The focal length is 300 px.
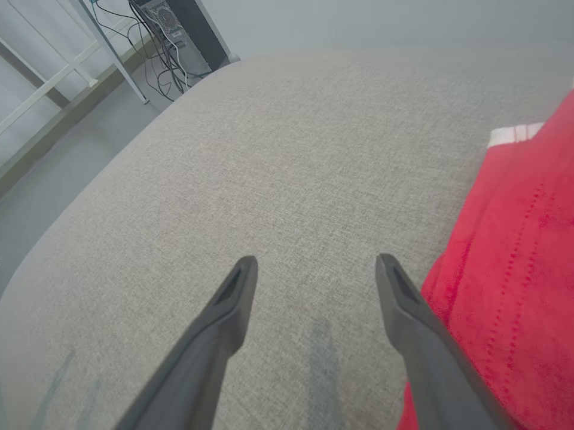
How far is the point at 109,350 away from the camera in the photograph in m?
0.201

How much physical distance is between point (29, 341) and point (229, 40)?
81.1cm

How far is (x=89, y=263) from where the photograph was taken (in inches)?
11.24

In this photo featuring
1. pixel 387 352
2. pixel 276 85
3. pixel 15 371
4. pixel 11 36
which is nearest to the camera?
pixel 387 352

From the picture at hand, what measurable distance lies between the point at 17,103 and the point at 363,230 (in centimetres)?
201.1

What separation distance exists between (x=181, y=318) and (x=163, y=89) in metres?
1.496

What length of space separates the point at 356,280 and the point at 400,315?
0.059 m

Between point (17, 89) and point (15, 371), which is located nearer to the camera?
point (15, 371)

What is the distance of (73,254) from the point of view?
1.037 feet

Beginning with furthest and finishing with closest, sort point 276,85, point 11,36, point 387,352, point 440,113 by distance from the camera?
1. point 11,36
2. point 276,85
3. point 440,113
4. point 387,352

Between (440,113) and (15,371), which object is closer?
(440,113)

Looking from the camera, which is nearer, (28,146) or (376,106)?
(376,106)

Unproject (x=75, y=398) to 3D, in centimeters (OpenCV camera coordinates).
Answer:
(-13.8, 12.0, 19.0)

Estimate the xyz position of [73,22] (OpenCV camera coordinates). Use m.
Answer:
(-1.063, -0.960, 1.587)

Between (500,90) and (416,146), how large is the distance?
0.216 ft

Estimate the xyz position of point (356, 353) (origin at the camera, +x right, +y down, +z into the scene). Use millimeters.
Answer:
(29, 58, 116)

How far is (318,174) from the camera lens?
0.204 m

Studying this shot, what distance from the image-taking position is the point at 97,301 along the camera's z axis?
0.794 ft

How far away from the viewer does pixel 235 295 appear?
0.088 meters

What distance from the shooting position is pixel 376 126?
208 millimetres

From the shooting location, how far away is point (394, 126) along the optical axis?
199mm

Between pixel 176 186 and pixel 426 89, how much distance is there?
0.235m

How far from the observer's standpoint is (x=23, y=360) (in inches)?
9.69
